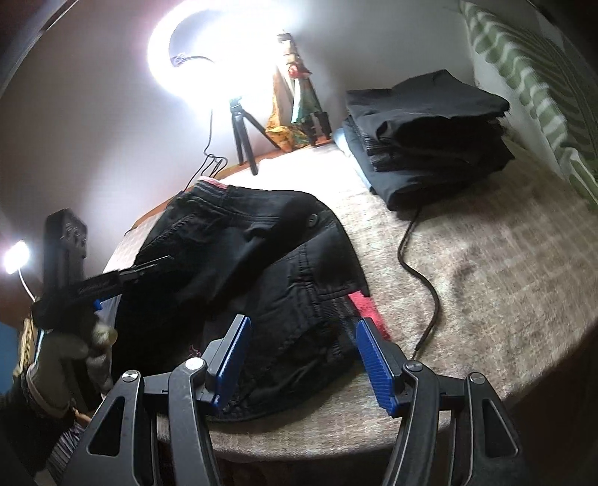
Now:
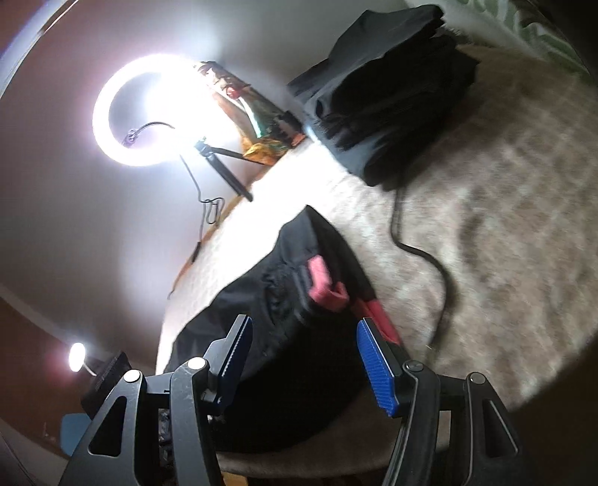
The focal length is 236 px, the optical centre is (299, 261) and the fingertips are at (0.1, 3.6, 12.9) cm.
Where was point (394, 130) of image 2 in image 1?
[429, 175]
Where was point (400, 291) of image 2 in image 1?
[396, 300]
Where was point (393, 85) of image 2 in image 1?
[443, 142]
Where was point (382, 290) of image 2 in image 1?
[379, 294]
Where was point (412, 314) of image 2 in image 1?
[403, 322]
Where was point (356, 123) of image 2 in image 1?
[400, 155]
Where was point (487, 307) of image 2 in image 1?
[464, 333]
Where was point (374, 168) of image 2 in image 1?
[401, 197]
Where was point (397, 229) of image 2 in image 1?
[403, 252]
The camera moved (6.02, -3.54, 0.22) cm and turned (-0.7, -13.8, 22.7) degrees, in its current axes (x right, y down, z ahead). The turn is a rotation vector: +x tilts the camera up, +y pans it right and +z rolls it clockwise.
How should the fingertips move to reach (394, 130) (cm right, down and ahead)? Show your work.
In image 1: (429, 175)
Lens distortion: noticeable, but triangulation still works here
With the camera's turn undone = (429, 175) rotated by (0.7, 13.8, -22.7) degrees = (460, 94)
Disparity in x = 460 − 394 = 66 px
Pixels from centre = 460 − 299 = 161 px
Depth = (focal length × move right − pixels from centre × move ahead) / disparity = (236 × 6.02 − 161 × 0.22) / 66 = (1420.72 − 35.42) / 66 = 1385.3 / 66 = 21.0 cm
Right of the camera ≈ 10.1 cm
Down from the camera ≈ -14.1 cm
From the fingertips = (right, down, depth) − fingertips = (10.1, -14.1, 21.0) − (0.1, 3.6, 12.9) = (10.0, -17.7, 8.1) cm
Between the fingers? no
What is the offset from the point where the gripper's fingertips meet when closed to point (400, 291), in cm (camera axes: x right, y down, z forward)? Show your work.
In image 1: (396, 300)
Lens distortion: small
With the camera's turn undone = (396, 300) rotated by (0.7, 13.8, -22.7) degrees = (478, 244)
Disparity in x = 478 − 400 = 78 px
Pixels from centre = 478 − 299 = 179 px
Depth = (focal length × move right − pixels from centre × move ahead) / disparity = (236 × 6.02 − 179 × 0.22) / 78 = (1420.72 − 39.38) / 78 = 1381.34 / 78 = 17.7 cm
Right of the camera ≈ 8.1 cm
Down from the camera ≈ 2.4 cm
From the fingertips = (right, down, depth) − fingertips = (8.1, 2.4, 17.7) − (0.1, 3.6, 12.9) = (8.0, -1.2, 4.8) cm
Between the fingers? no
